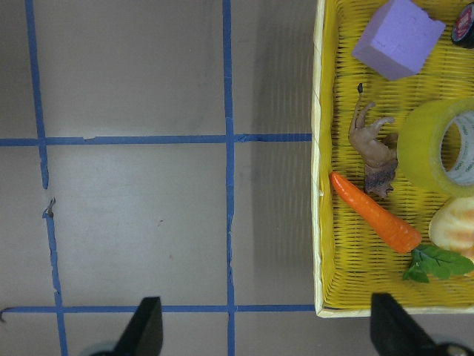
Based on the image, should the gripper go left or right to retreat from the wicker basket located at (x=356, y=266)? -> left
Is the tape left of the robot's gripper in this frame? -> no
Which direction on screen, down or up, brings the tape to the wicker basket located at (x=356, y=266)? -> down
